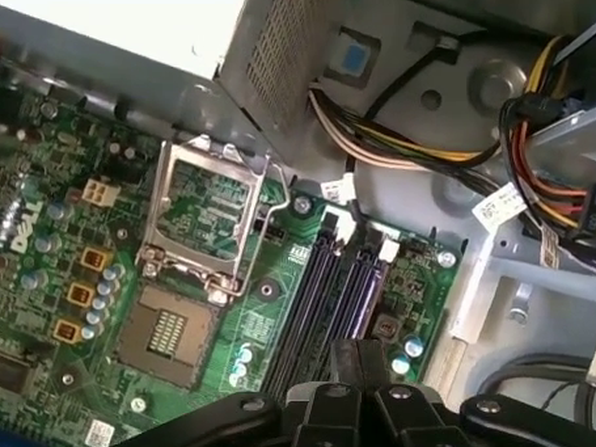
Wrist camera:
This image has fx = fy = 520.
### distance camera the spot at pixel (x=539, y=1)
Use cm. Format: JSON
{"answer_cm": 20.5}

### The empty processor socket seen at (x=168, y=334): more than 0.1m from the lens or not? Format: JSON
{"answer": true}

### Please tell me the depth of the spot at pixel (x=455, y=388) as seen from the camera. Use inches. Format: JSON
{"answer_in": 9.9}

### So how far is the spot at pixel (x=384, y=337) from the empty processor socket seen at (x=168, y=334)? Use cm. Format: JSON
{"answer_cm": 10.2}

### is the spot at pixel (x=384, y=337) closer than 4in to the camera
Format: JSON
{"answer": false}

